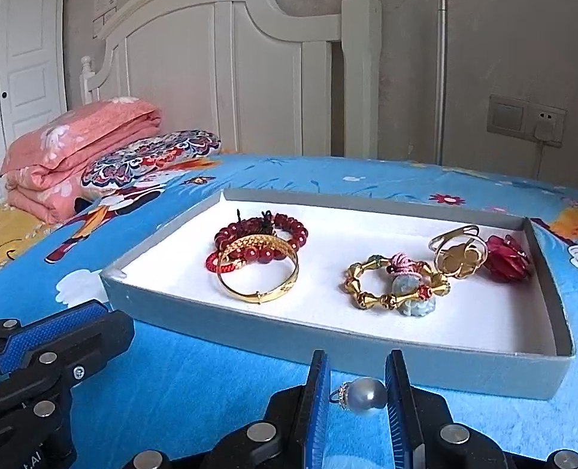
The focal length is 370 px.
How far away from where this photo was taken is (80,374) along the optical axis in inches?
4.50

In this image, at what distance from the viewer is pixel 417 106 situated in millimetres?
807

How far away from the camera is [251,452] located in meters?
0.066

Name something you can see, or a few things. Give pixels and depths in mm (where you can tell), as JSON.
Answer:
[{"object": "matching pearl earring", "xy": [368, 394], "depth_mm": 105}, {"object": "grey tray", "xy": [330, 352]}, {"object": "gold bangle", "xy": [262, 268]}]

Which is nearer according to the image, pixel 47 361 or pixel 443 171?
pixel 47 361

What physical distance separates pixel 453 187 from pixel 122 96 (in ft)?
4.839

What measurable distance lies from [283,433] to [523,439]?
0.425 ft

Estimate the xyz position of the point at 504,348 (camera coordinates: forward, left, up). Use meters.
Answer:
(0.178, -0.121, -0.064)

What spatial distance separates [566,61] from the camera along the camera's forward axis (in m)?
0.557

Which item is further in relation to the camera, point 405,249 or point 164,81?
point 164,81

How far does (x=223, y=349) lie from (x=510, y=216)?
0.244 m

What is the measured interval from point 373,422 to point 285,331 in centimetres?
6.2

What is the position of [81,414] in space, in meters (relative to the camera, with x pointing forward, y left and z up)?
(0.169, 0.124, -0.096)

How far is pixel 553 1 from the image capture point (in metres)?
0.519

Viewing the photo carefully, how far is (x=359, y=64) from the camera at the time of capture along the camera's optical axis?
784mm

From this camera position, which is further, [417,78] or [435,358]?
[417,78]

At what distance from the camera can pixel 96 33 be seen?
4.971 feet

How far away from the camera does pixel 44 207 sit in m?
1.008
